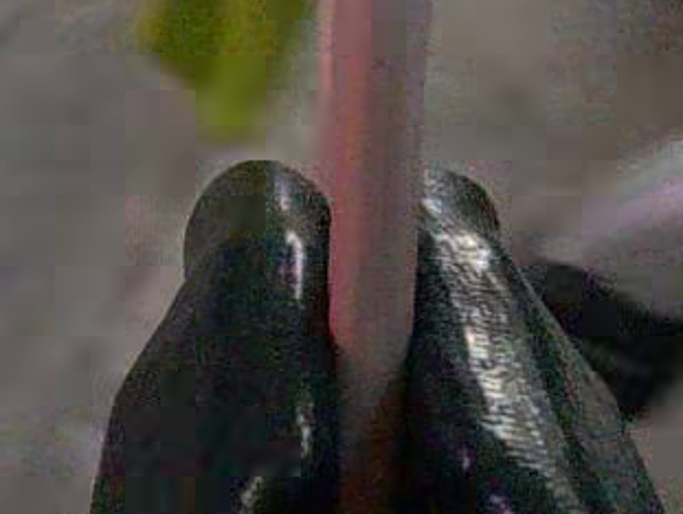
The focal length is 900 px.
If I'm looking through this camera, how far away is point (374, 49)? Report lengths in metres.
Approx. 0.063m.
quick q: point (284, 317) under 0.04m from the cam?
No.
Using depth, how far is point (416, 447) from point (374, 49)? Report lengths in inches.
Approx. 1.1in.
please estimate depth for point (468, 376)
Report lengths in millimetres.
Approx. 62mm.
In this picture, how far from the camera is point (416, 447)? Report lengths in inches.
Approx. 2.5in.
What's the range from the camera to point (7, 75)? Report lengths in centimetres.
Approx. 74.5cm.
